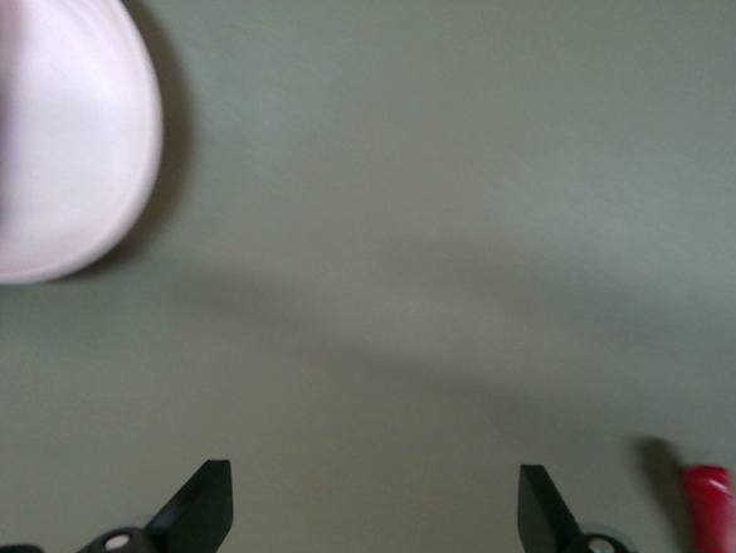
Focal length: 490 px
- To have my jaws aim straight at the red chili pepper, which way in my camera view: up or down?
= down
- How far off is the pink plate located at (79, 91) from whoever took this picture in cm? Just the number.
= 27.6
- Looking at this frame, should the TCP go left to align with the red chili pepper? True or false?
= false
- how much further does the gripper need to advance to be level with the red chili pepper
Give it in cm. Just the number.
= 15.9
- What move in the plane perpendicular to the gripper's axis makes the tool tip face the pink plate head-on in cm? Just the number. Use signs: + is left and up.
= 17.7, 17.5
